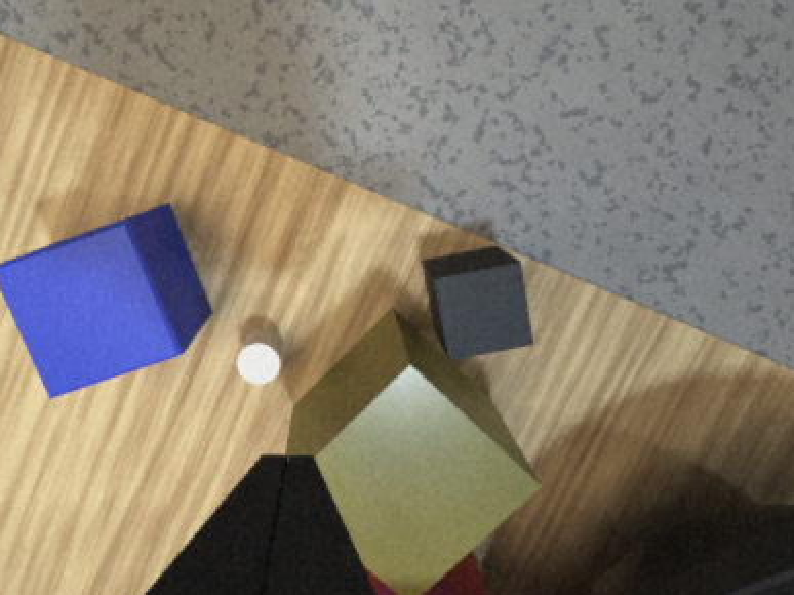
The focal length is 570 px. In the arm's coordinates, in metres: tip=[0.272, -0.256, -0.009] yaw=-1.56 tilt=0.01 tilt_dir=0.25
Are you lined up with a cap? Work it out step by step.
Cap: at (261, 355)
Spot straight below the gripper: (308, 335)
Gap right in the image ≈ -0.015 m
Gap up in the image ≈ -0.002 m
Image right, in the arm's axes = (cos(yaw), sin(yaw)) = (cos(-1.56), sin(-1.56)) = (0.011, -1.000)
Image up, in the arm's axes = (-sin(yaw), cos(yaw)) = (1.000, 0.011)
Move = gap right * image right + gap up * image up = -0.015 * (0.011, -1.000) + (-0.002) * (1.000, 0.011) = (-0.002, 0.015) m
New position = tip + move = (0.272, -0.256) + (-0.002, 0.015) = (0.270, -0.241) m
Length of the move = sqrt((-0.002)^2 + 0.015^2) = 0.015 m
Lined up (within 0.02 m)? 0.015 < 0.02, so yes
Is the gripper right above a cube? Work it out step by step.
Cube: at (409, 456)
Spot straight below the gripper: (308, 335)
Gap right in the image ≈ 0.034 m
Gap up in the image ≈ -0.017 m
Image right, in the arm's axes = (cos(yaw), sin(yaw)) = (cos(-1.56), sin(-1.56)) = (0.011, -1.000)
Image up, in the arm's axes = (-sin(yaw), cos(yaw)) = (1.000, 0.011)
Move = gap right * image right + gap up * image up = 0.034 * (0.011, -1.000) + (-0.017) * (1.000, 0.011) = (-0.017, -0.034) m
New position = tip + move = (0.272, -0.256) + (-0.017, -0.034) = (0.255, -0.290) m
Length of the move = sqrt((-0.017)^2 + (-0.034)^2) = 0.038 m
Lined up (within 0.02 m)? 0.038 >= 0.02, so no
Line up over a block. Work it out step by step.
Block: at (479, 302)
Spot straight below the gripper: (308, 335)
Gap right in the image ≈ 0.059 m
Gap up in the image ≈ 0.022 m
Image right, in the arm's axes = (cos(yaw), sin(yaw)) = (cos(-1.56), sin(-1.56)) = (0.011, -1.000)
Image up, in the arm's axes = (-sin(yaw), cos(yaw)) = (1.000, 0.011)
Move = gap right * image right + gap up * image up = 0.059 * (0.011, -1.000) + 0.022 * (1.000, 0.011) = (0.023, -0.059) m
New position = tip + move = (0.272, -0.256) + (0.023, -0.059) = (0.295, -0.315) m
Length of the move = sqrt(0.023^2 + (-0.059)^2) = 0.063 m
Lined up before moving (within 0.02 m)? 0.063 >= 0.02, so no
